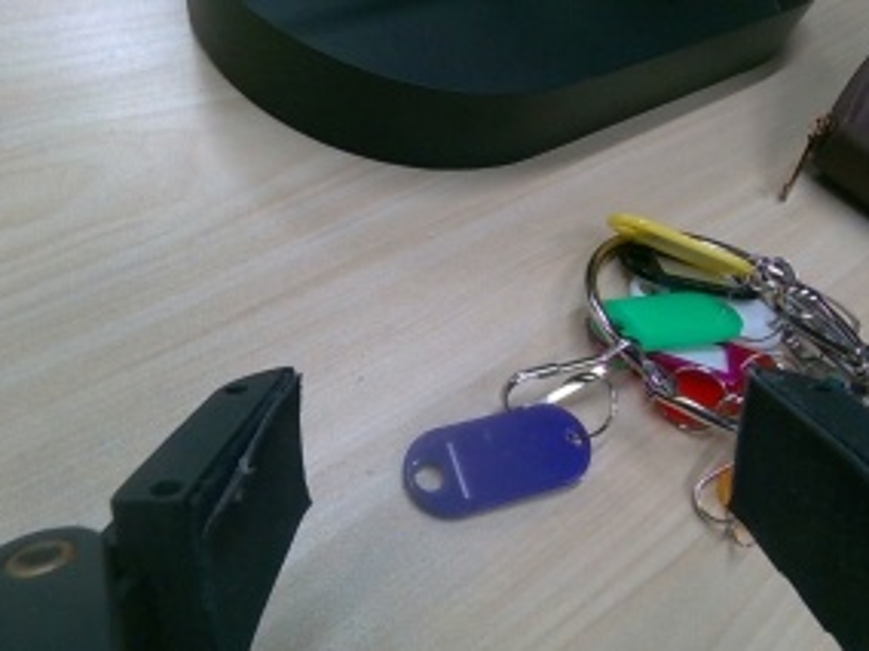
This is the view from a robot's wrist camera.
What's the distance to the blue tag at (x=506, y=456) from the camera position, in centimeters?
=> Roughly 15.9 centimeters
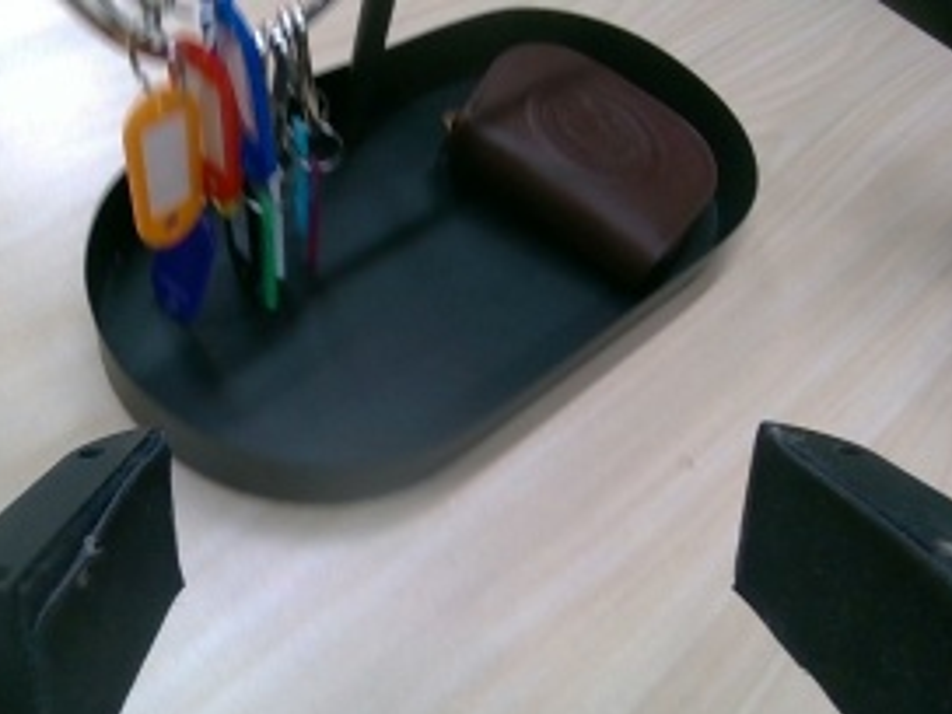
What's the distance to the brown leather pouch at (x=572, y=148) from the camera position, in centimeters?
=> Roughly 30.1 centimeters
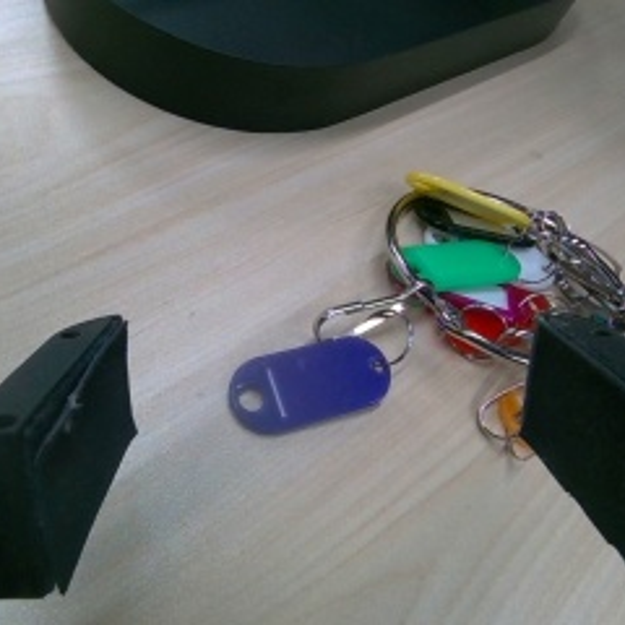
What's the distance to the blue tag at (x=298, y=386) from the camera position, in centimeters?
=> Roughly 15.4 centimeters
